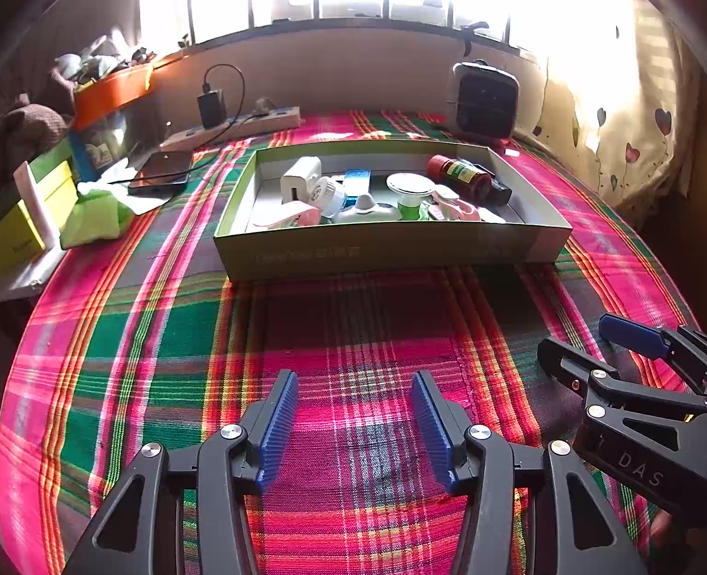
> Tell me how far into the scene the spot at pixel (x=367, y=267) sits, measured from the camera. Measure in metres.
Approximately 0.169 m.
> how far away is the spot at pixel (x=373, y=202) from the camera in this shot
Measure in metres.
Approximately 0.180 m.
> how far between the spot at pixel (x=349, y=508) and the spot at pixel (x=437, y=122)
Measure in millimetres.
Approximately 555 mm.
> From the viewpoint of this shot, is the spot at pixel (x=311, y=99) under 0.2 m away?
No.
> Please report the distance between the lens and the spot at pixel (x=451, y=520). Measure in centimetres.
Approximately 8.0 cm.
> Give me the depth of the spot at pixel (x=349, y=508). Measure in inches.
Approximately 3.4 in.
